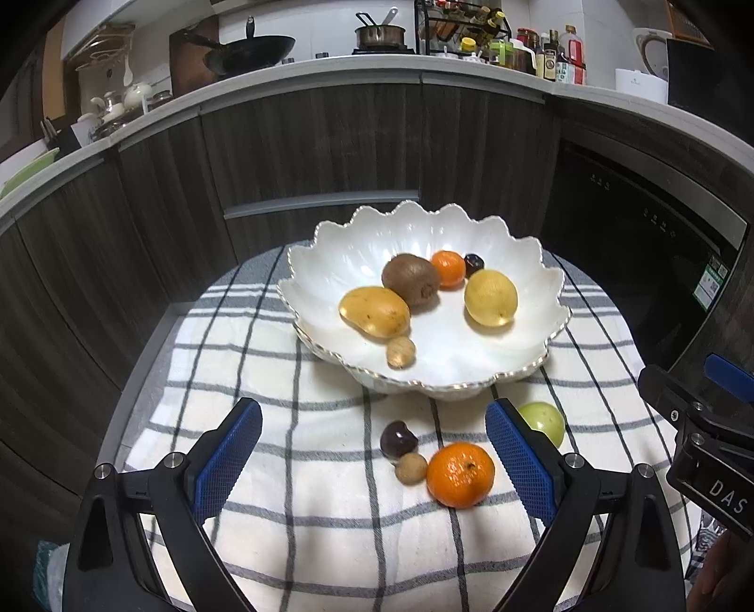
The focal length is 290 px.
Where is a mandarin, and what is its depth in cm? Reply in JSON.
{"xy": [447, 268], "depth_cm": 31.2}
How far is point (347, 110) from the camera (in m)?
0.580
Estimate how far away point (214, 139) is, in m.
0.589
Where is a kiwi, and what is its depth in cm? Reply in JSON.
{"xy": [412, 281], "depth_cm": 28.1}
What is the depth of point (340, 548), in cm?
15.0
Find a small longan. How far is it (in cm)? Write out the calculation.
Pixel: (401, 350)
Edges: (398, 337), (403, 369)
Apparent size = √((403 - 398)² + (369 - 337)²) = 32 px
Physical size ≈ 2.7 cm
Depth = focal length × physical size / apparent size = 290 × 2.7 / 32 = 24.5 cm
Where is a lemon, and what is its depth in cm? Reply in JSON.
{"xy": [490, 297], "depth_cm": 25.4}
